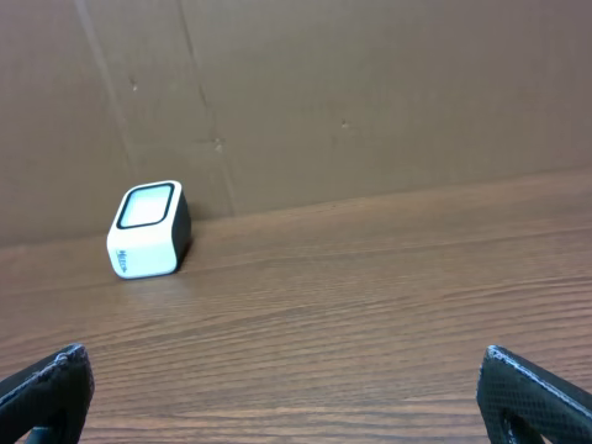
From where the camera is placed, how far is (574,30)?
51.1cm

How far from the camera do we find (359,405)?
0.30 meters

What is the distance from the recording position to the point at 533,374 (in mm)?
77

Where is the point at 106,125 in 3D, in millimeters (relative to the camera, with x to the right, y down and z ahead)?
(-296, -151, 611)

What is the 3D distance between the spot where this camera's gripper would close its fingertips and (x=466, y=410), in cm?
24.1

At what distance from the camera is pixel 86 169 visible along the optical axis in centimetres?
64.7

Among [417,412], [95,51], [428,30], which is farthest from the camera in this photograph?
[95,51]

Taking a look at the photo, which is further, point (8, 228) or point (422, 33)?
point (8, 228)

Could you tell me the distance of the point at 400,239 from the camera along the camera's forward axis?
1.631 ft

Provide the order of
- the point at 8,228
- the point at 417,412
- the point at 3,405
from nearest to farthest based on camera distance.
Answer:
the point at 3,405 → the point at 417,412 → the point at 8,228

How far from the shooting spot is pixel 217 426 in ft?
0.99

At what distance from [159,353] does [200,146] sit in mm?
337

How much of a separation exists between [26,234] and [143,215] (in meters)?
0.35

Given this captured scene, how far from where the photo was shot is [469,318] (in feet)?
1.17

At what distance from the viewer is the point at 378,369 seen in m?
0.32

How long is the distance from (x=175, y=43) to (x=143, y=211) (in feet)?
0.79

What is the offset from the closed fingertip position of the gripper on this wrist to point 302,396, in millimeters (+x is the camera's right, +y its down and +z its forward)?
(9, 102, 218)

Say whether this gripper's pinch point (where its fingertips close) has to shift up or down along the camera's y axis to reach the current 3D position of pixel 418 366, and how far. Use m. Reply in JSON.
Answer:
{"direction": "down", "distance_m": 0.080}

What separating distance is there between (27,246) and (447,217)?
70.2 cm

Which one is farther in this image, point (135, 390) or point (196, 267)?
point (196, 267)

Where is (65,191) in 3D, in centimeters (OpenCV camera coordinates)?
(-39.5, -5.2, 66.9)

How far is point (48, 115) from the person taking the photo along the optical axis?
2.006 feet

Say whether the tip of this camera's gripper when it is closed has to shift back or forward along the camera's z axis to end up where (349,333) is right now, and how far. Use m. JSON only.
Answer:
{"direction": "forward", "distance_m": 0.271}

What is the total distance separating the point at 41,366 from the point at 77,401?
16mm

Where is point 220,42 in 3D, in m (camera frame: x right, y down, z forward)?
(-0.105, -0.248, 0.547)

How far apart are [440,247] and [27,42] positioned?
25.07 inches

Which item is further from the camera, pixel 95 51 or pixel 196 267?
pixel 95 51
